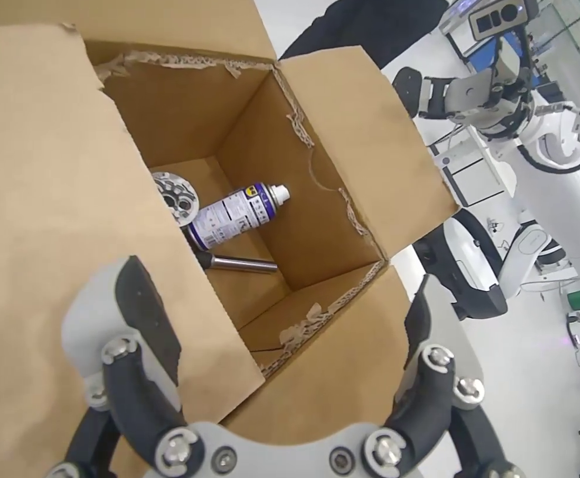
Operator: Camera distance of the spot at x=469, y=217?
Robot: Its depth is about 176.7cm.
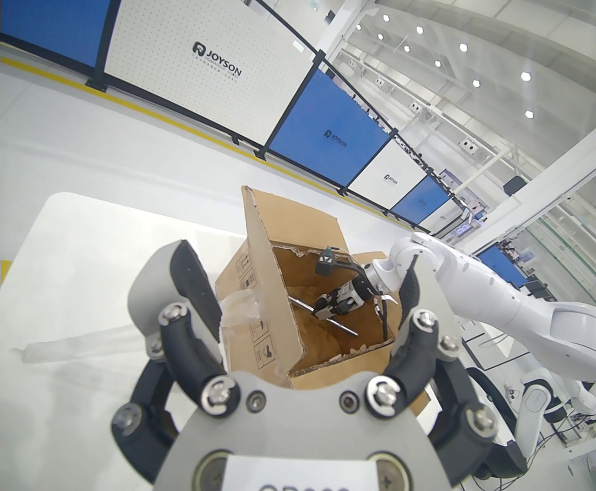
Operator: Camera distance of the spot at x=441, y=80?
Robot: Its depth is about 664.8cm.
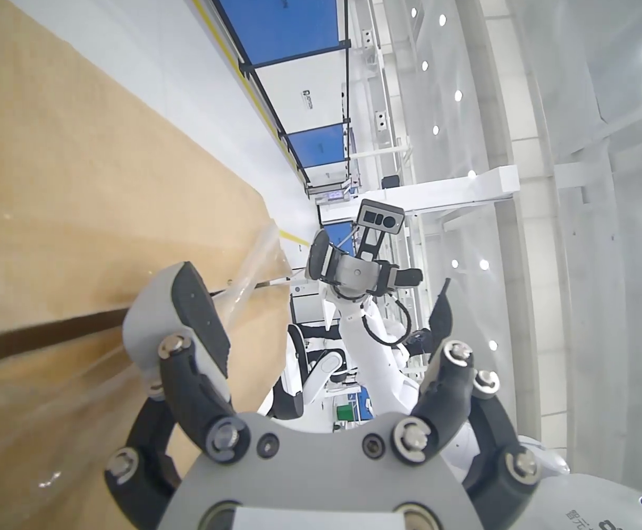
Operator: Camera distance of the spot at x=483, y=268?
Robot: Its depth is about 586.6cm.
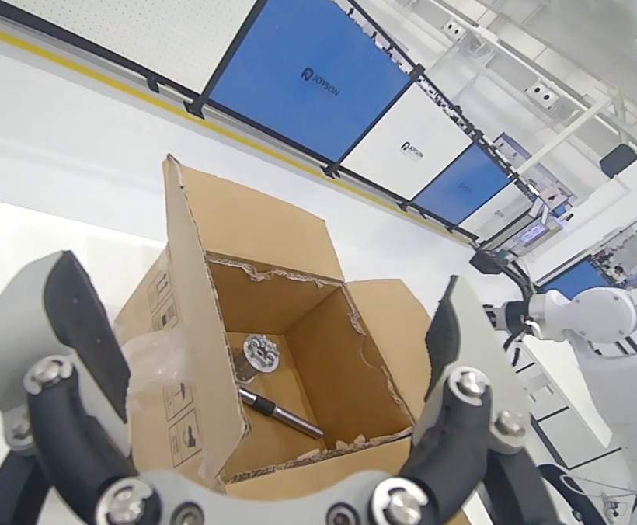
Operator: Camera distance of the spot at x=92, y=245?
Robot: Its depth is about 49.3cm.
